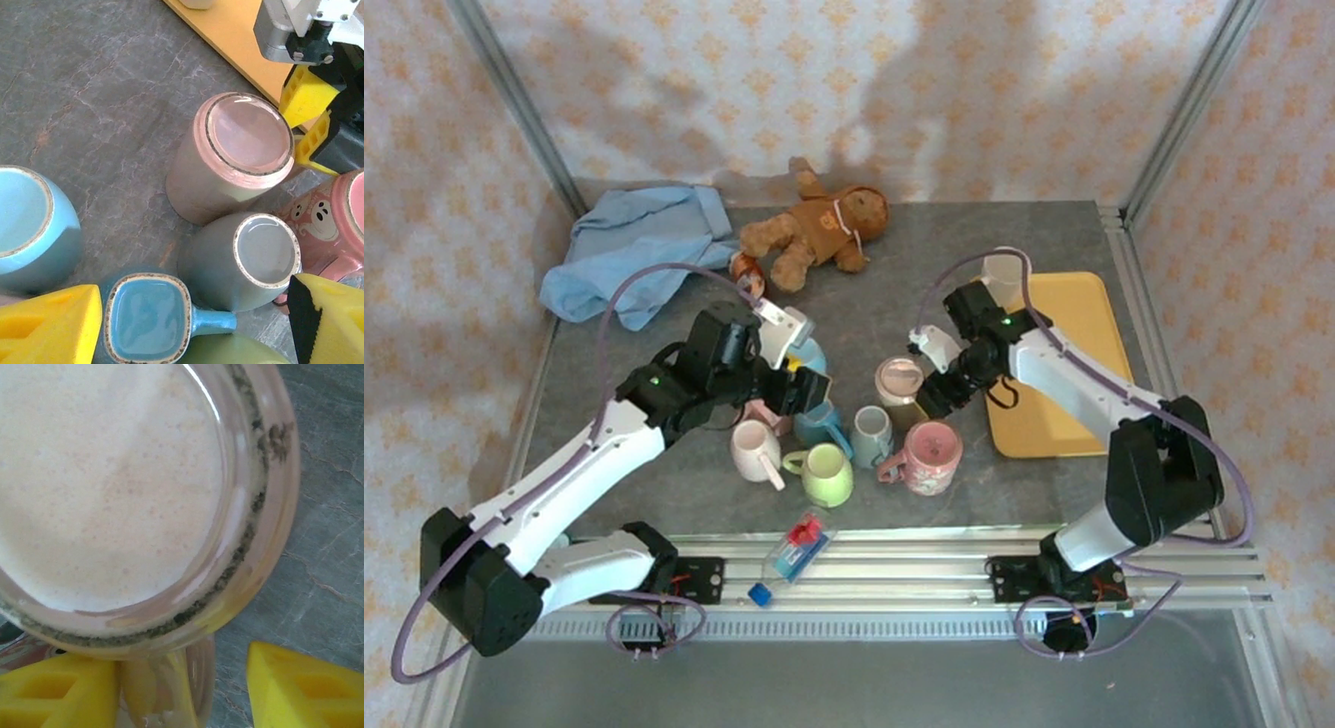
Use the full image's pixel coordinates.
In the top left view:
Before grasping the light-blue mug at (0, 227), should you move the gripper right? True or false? False.
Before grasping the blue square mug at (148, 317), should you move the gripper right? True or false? False.
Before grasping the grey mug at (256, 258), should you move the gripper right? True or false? True.
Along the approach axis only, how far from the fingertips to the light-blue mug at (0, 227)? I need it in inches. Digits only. 2.9
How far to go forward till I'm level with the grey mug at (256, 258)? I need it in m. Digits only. 0.097
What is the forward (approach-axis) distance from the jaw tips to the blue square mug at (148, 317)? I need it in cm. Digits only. 5.3
